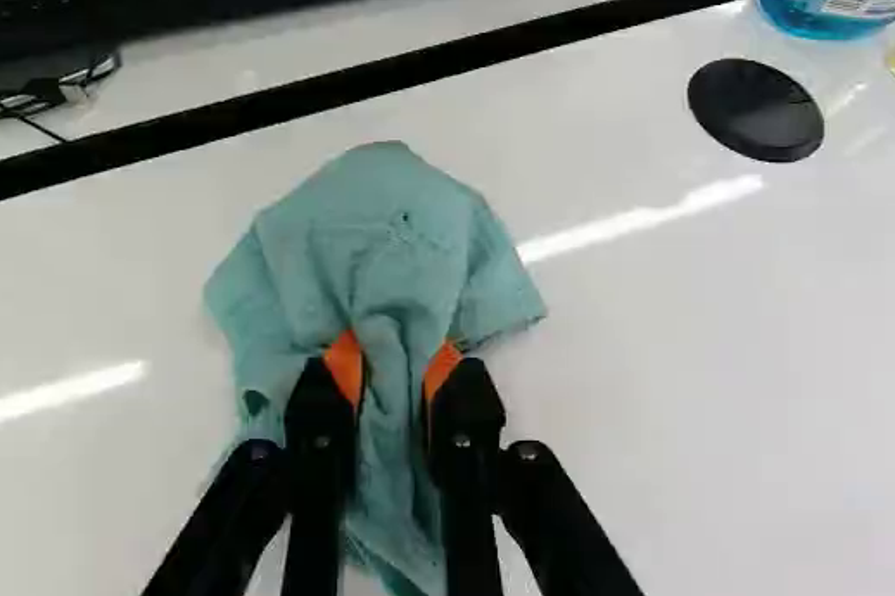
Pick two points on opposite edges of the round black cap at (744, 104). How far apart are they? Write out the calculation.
Real span: about 9.1 cm
Opposite edges: (691, 78), (821, 143)
Apparent span = sqrt((821 - 691)^2 + (143 - 78)^2) = 145 px
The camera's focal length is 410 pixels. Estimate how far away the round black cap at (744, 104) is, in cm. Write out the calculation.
Depth = focal length * real span / apparent span = 410 * 9.1 / 145 = 25.7 cm
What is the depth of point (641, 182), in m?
0.25
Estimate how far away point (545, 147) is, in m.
0.26
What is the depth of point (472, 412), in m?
0.12
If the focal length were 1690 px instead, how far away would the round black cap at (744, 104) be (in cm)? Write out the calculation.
Depth = focal length * real span / apparent span = 1690 * 9.1 / 145 = 106.1 cm
